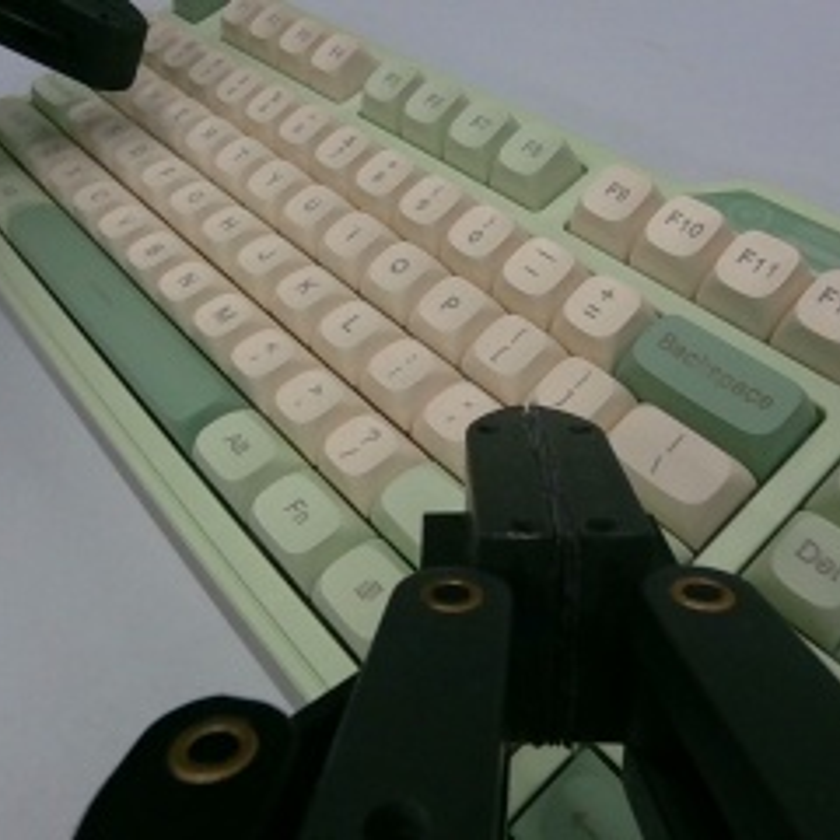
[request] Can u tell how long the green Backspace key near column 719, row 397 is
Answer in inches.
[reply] Around 1.4in, longest side.
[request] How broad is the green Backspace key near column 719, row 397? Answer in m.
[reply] About 0.018m, judging by the image.
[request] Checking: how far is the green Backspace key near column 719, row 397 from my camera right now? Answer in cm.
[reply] 14.3cm, roughly.
